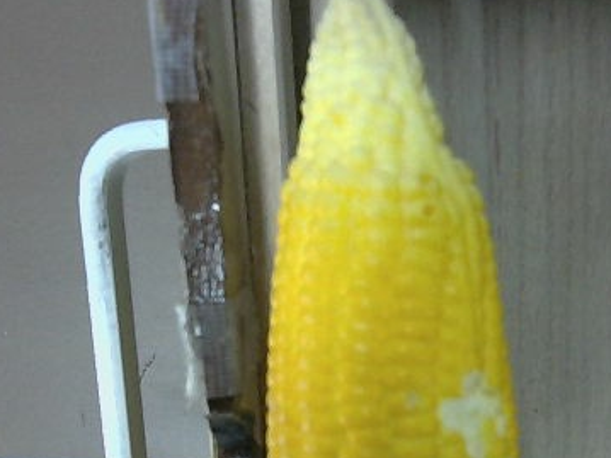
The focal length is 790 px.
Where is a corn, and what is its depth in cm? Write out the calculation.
Pixel: (392, 407)
Opposite edges: (270, 359), (504, 347)
Size in the image = √((504 − 270)² + (359 − 347)²) = 234 px
Physical size ≈ 4.0 cm
Distance from the camera = focal length × physical size ÷ size in the image = 790 × 4.0 ÷ 234 = 13.5 cm
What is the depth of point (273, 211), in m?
0.189
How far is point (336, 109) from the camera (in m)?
0.133
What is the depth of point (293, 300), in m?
0.132
